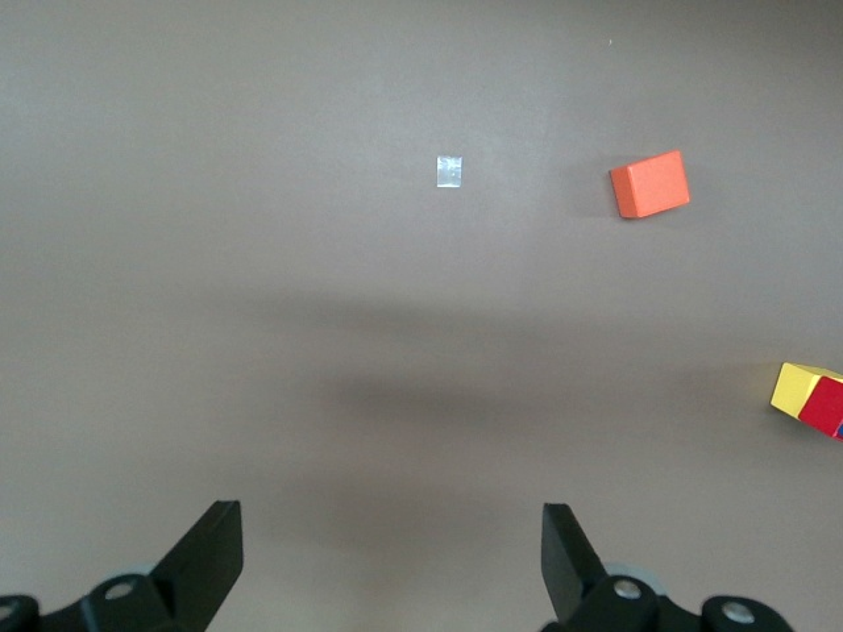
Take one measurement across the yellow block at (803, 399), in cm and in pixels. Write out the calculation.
Physical span ≈ 5.3 cm
Opposite edges: (797, 418), (814, 368)
Span in the image = √((814 − 797)² + (418 − 368)²) = 53 px
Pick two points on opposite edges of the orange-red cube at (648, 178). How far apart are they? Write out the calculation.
Physical span ≈ 5.1 cm
Opposite edges: (643, 159), (659, 212)
Span in the image = √((659 − 643)² + (212 − 159)²) = 55 px
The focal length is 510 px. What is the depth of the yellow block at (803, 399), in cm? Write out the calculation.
Depth = focal length × physical span / span in the image = 510 × 5.3 / 53 = 51.0 cm
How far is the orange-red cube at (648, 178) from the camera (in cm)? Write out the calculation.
Depth = focal length × physical span / span in the image = 510 × 5.1 / 55 = 47.3 cm
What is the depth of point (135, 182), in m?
0.523
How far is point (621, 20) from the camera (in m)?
0.482
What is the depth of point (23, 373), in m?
0.569
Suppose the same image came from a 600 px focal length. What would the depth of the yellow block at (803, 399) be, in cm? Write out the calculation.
Depth = focal length × physical span / span in the image = 600 × 5.3 / 53 = 60.0 cm
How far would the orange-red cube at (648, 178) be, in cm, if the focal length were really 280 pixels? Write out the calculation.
Depth = focal length × physical span / span in the image = 280 × 5.1 / 55 = 26.0 cm
